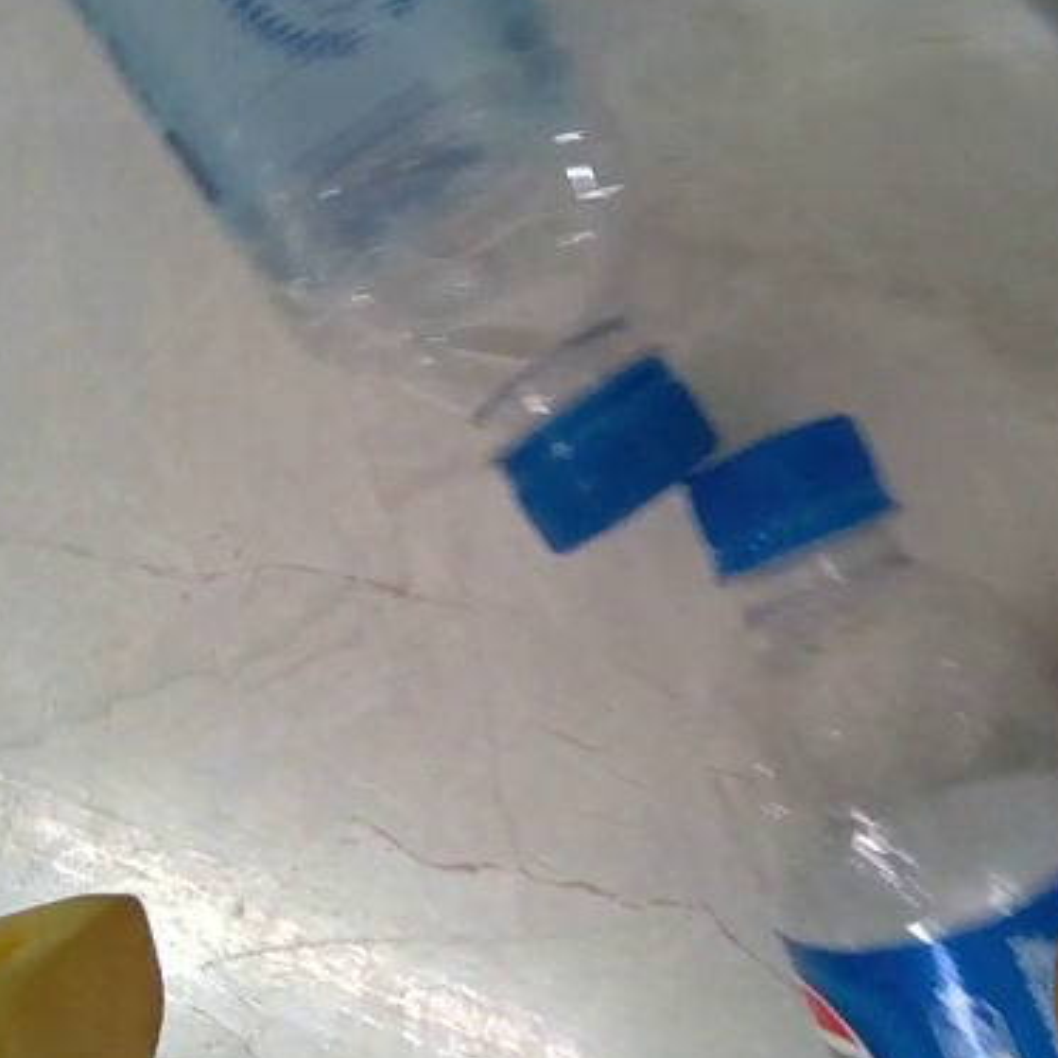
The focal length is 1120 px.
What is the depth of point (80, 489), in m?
0.210
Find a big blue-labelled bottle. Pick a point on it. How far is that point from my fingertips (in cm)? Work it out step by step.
Where the fingertips would meet: at (605, 954), depth: about 9.3 cm
Big blue-labelled bottle: at (321, 21), depth: about 14.6 cm
Ahead = object depth - fingertip depth = 14.6 - 9.3 = 5.3 cm
Right of the fingertips: about -3.7 cm
Down from the fingertips: about -10.3 cm
Straight-line distance = sqrt(ahead^2 + right^2 + down^2) = sqrt(5.3^2 + (-3.7)^2 + (-10.3)^2) = 12.2 cm
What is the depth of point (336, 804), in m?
0.211
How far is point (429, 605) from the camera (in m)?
0.208
